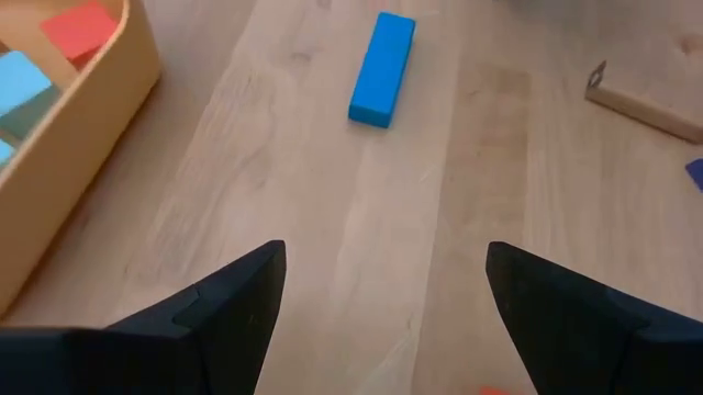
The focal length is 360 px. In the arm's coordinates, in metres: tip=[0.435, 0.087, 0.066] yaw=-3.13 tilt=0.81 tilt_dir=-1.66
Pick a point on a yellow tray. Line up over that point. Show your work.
Yellow tray: pixel (52, 169)
Spot straight below the gripper: (360, 303)
Offset right in the picture ≈ -0.131 m
Offset up in the picture ≈ 0.045 m
Picture right, in the arm's axes = (cos(yaw), sin(yaw)) = (cos(-3.13), sin(-3.13)) = (-1.000, -0.012)
Picture up, in the arm's axes = (-sin(yaw), cos(yaw)) = (0.012, -1.000)
Move = offset right × picture right + offset up × picture up = -0.131 × (-1.000, -0.012) + 0.045 × (0.012, -1.000) = (0.132, -0.043) m
New position = tip + move = (0.435, 0.087) + (0.132, -0.043) = (0.567, 0.044) m
Distance to move = √(0.132² + (-0.043)²) = 0.139 m
Already lined up (within 0.02 m)? 0.139 ≥ 0.02, so no
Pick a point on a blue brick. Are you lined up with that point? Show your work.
Blue brick: pixel (371, 108)
Spot straight below the gripper: (360, 303)
Offset right in the picture ≈ 0.004 m
Offset up in the picture ≈ 0.101 m
Picture right, in the arm's axes = (cos(yaw), sin(yaw)) = (cos(-3.13), sin(-3.13)) = (-1.000, -0.012)
Picture up, in the arm's axes = (-sin(yaw), cos(yaw)) = (0.012, -1.000)
Move = offset right × picture right + offset up × picture up = 0.004 × (-1.000, -0.012) + 0.101 × (0.012, -1.000) = (-0.003, -0.101) m
New position = tip + move = (0.435, 0.087) + (-0.003, -0.101) = (0.432, -0.014) m
Distance to move = √((-0.003)² + (-0.101)²) = 0.101 m
Lined up (within 0.02 m)? 0.101 ≥ 0.02, so no
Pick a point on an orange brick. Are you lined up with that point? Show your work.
Orange brick: pixel (79, 31)
Spot straight below the gripper: (360, 303)
Offset right in the picture ≈ -0.145 m
Offset up in the picture ≈ 0.122 m
Picture right, in the arm's axes = (cos(yaw), sin(yaw)) = (cos(-3.13), sin(-3.13)) = (-1.000, -0.012)
Picture up, in the arm's axes = (-sin(yaw), cos(yaw)) = (0.012, -1.000)
Move = offset right × picture right + offset up × picture up = -0.145 × (-1.000, -0.012) + 0.122 × (0.012, -1.000) = (0.146, -0.120) m
New position = tip + move = (0.435, 0.087) + (0.146, -0.120) = (0.581, -0.033) m
Distance to move = √(0.146² + (-0.120)²) = 0.189 m
Lined up (within 0.02 m)? 0.189 ≥ 0.02, so no
